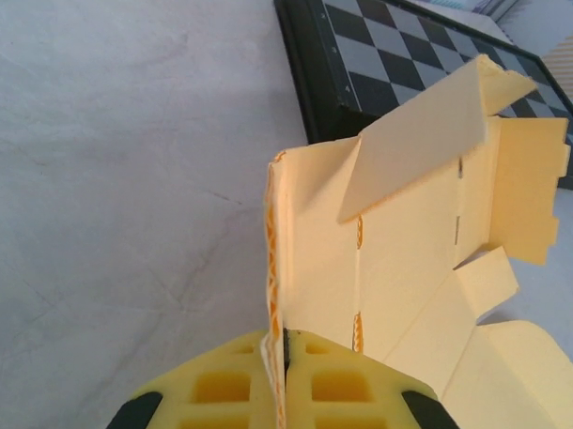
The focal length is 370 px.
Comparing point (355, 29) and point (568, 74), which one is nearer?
point (355, 29)

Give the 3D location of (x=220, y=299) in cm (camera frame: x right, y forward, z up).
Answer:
(-3.3, 18.3, -4.2)

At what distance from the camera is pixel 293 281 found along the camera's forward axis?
0.094 metres

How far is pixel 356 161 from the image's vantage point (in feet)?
0.363

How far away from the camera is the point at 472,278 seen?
247 mm

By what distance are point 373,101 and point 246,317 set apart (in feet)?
0.556

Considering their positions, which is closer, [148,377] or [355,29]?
[148,377]

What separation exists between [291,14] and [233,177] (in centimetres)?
18.4

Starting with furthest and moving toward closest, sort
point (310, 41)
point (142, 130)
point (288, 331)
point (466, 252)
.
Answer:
point (310, 41) → point (466, 252) → point (142, 130) → point (288, 331)

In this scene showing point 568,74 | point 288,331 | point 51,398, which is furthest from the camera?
point 568,74

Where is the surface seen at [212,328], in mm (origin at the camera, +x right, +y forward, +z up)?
(-35, 174, -54)

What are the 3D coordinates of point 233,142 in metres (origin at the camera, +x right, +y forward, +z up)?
(-0.034, 0.238, 0.047)

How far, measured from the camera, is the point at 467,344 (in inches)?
9.03

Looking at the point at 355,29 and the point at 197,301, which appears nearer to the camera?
the point at 197,301

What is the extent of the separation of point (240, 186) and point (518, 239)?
195 millimetres

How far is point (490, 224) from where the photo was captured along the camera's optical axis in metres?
0.265

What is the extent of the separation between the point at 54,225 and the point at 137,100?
0.308 ft

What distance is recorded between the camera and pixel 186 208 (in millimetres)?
200

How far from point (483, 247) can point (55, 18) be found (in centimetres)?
32.4

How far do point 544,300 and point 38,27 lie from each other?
0.407 metres

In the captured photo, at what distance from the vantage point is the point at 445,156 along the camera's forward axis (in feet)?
0.296

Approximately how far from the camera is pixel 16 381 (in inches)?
5.26

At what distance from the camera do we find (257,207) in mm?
220
